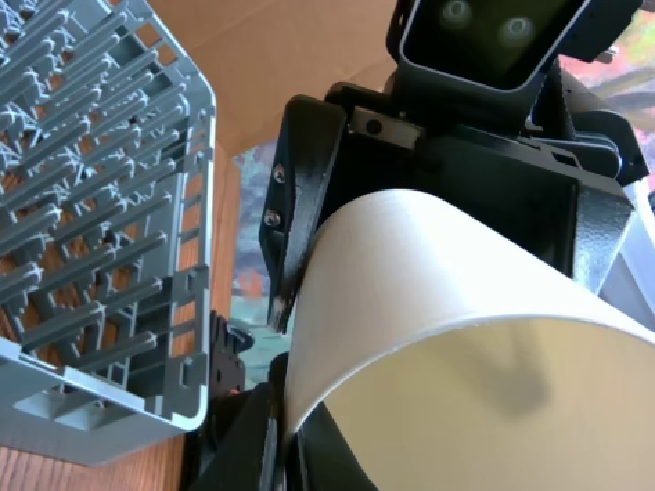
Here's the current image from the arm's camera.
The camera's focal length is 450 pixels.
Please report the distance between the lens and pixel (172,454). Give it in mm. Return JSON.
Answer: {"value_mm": 429}
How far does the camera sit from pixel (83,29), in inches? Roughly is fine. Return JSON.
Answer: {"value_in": 21}
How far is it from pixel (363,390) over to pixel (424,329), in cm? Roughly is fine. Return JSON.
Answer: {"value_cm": 7}
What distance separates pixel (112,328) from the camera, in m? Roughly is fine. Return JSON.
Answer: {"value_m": 0.40}
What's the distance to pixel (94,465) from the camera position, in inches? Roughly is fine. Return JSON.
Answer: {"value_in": 13}
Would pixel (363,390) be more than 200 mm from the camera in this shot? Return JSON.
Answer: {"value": false}
